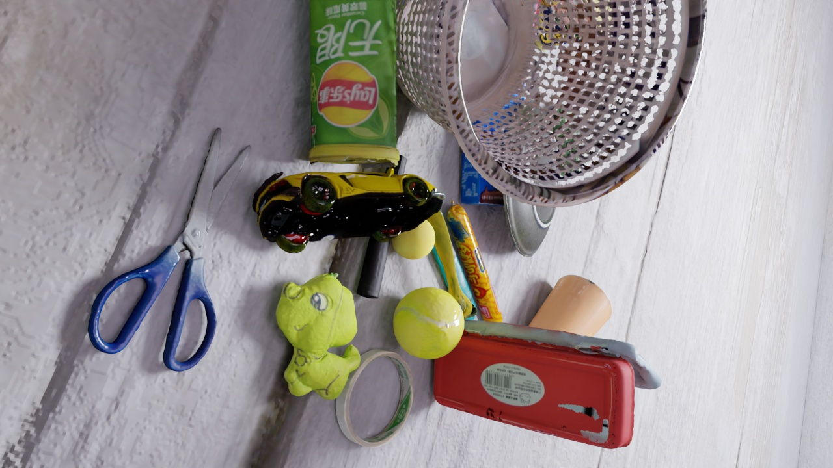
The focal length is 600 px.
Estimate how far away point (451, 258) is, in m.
0.566
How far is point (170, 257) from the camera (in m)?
0.392
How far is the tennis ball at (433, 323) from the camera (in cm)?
54.7
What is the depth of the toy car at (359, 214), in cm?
46.7
